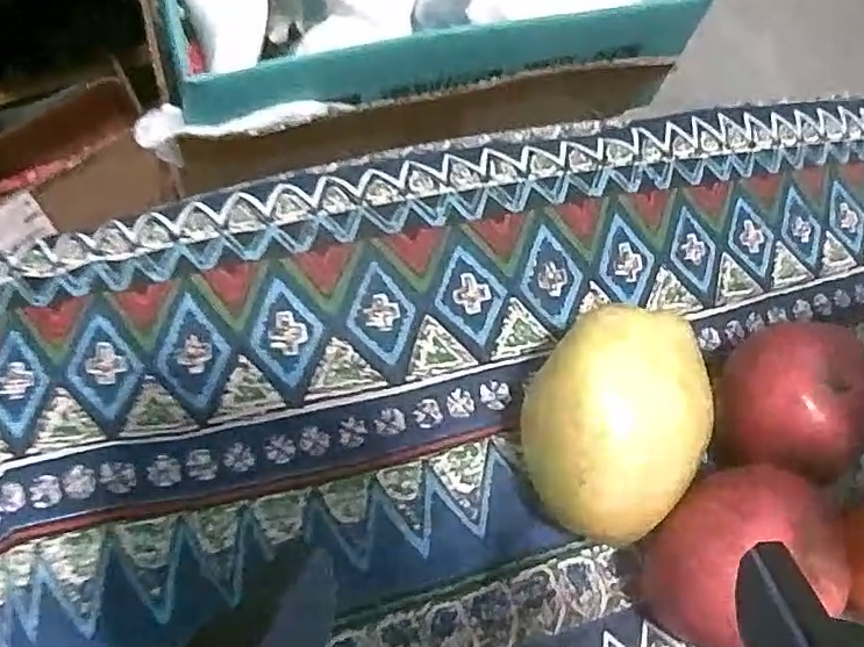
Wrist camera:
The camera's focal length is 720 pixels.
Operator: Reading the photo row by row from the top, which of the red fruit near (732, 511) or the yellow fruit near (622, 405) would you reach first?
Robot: The yellow fruit.
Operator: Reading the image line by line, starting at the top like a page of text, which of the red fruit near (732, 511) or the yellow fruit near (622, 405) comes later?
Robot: The red fruit.
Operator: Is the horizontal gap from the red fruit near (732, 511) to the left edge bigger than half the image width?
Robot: Yes.
